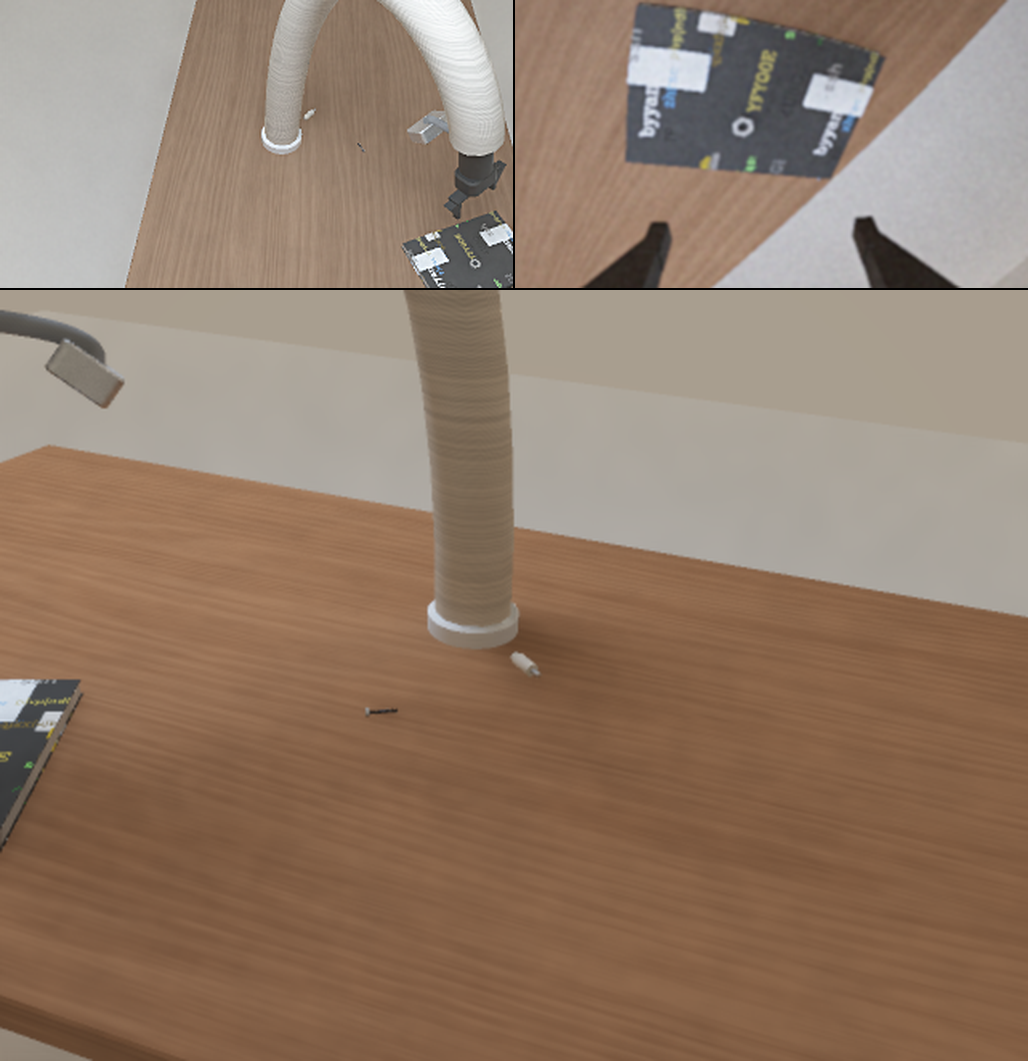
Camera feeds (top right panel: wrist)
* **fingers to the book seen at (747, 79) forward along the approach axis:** 16 centimeters
